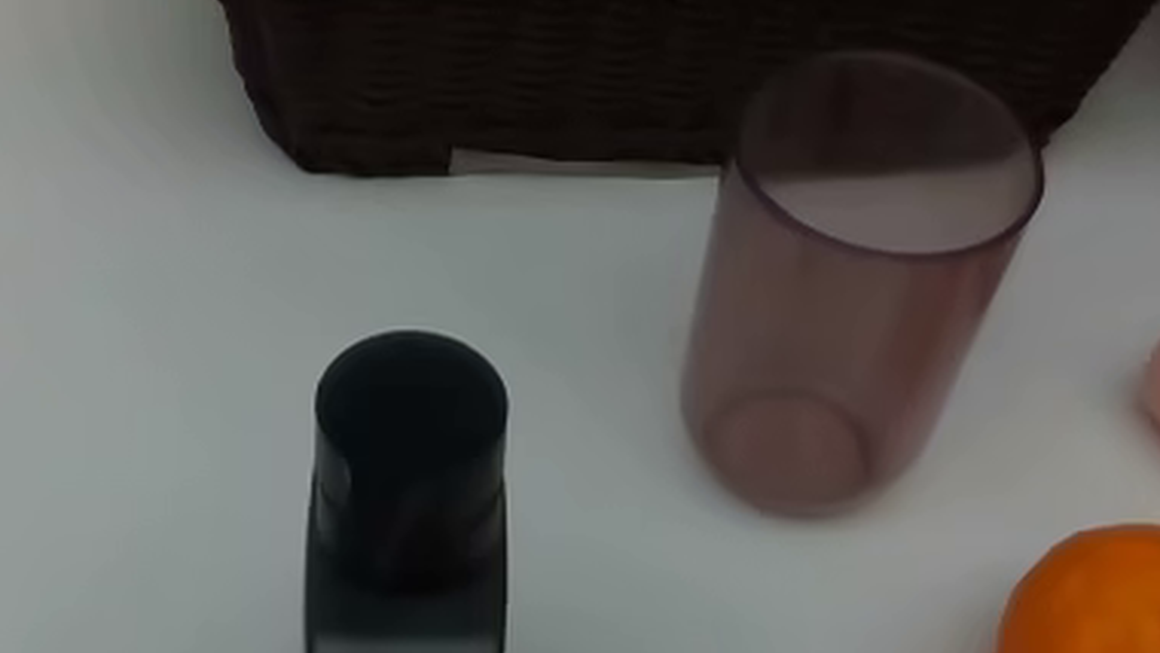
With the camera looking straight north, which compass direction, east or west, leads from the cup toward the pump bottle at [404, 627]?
west

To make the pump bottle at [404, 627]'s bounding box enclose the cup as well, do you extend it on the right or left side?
right

